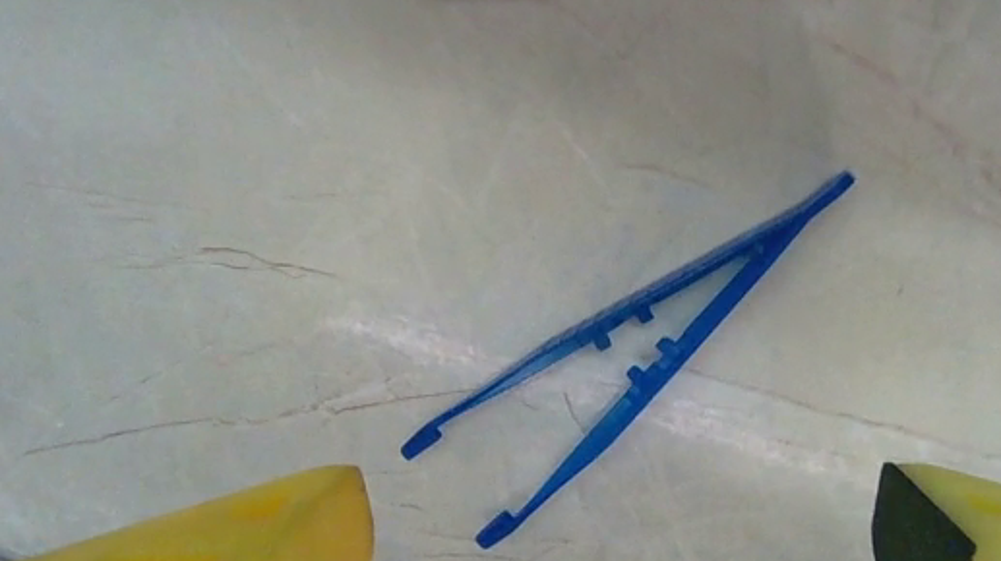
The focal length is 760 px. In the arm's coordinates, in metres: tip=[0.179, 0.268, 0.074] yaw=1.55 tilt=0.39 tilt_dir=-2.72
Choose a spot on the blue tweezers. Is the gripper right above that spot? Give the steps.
Blue tweezers: at (763, 242)
Going straight down, the gripper lands at: (672, 363)
Gap right in the picture: about 0.017 m
Gap up in the picture: about 0.024 m
Picture right, in the arm's axes = (cos(yaw), sin(yaw)) = (cos(1.55), sin(1.55)) = (0.021, 1.000)
Picture up, in the arm's axes = (-sin(yaw), cos(yaw)) = (-1.000, 0.021)
Move = gap right * picture right + gap up * picture up = 0.017 * (0.021, 1.000) + 0.024 * (-1.000, 0.021) = (-0.024, 0.018) m
New position = tip + move = (0.179, 0.268) + (-0.024, 0.018) = (0.155, 0.286) m
Distance to move = sqrt((-0.024)^2 + 0.018^2) = 0.030 m
Lined up (within 0.02 m)? 0.030 >= 0.02, so no
